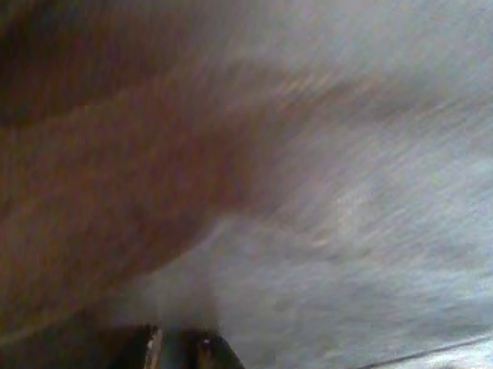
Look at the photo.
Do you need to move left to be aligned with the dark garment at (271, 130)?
No.

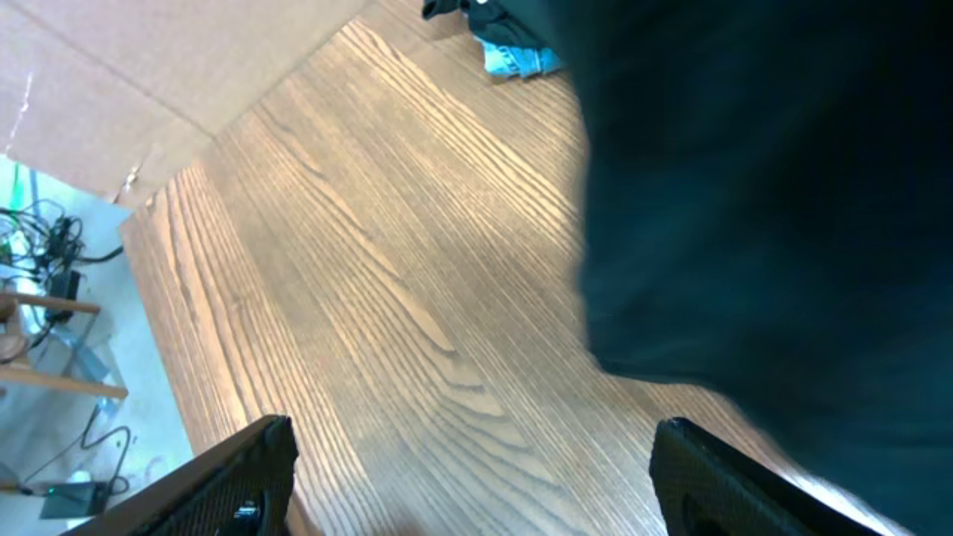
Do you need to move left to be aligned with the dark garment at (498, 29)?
No.

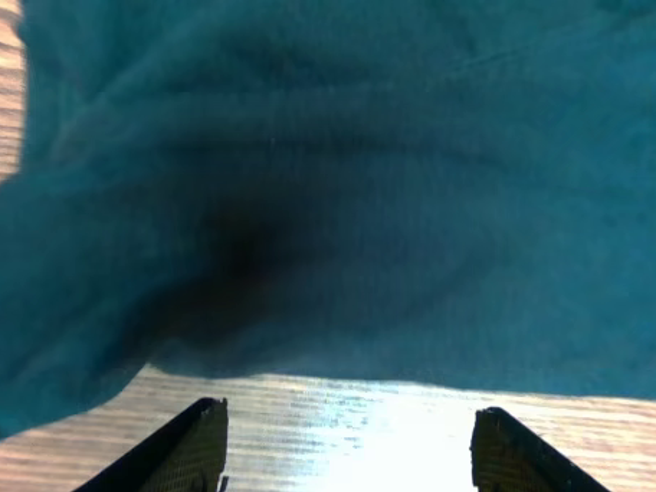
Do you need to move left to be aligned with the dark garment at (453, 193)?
No.

